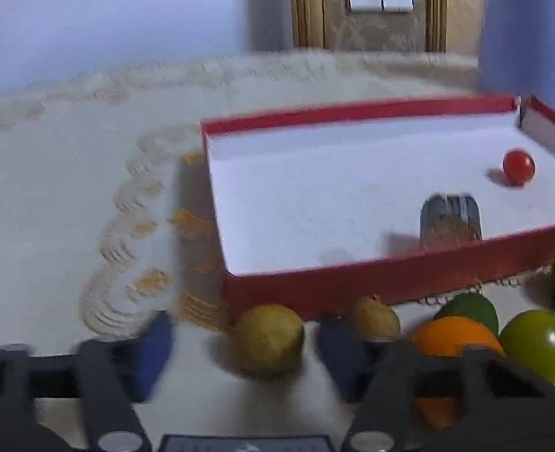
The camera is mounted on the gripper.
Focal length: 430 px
Find which of the spot at pixel column 9, row 384 and the round yellow-brown fruit at pixel column 270, row 338 lies farther from the camera.
[a] the round yellow-brown fruit at pixel column 270, row 338
[b] the spot at pixel column 9, row 384
Answer: a
camera distance: the red box at pixel column 430, row 272 less than the spot at pixel column 217, row 76?
[a] Yes
[b] No
Answer: a
Give the range difference of the spot at pixel column 137, row 49 relative to the smaller brown fruit at pixel column 376, row 317.
[a] 72 cm
[b] 49 cm
Answer: a
Which one is more distant from the lens: the spot at pixel column 413, row 31 or the spot at pixel column 40, row 232?
[a] the spot at pixel column 413, row 31
[b] the spot at pixel column 40, row 232
Answer: a
What distance is the spot at pixel column 296, row 283 from the camera at?
[a] 18 cm
[b] 10 cm
[c] 63 cm
[d] 34 cm
Answer: a
For this image, determine the depth of the spot at pixel column 263, row 397.
[a] 10 cm
[b] 16 cm
[c] 6 cm
Answer: b
In three-dimensional space, how far apart are the red box at pixel column 430, row 272 and the spot at pixel column 40, row 232?
[a] 48 cm
[b] 13 cm
[c] 7 cm
[d] 25 cm
Answer: d
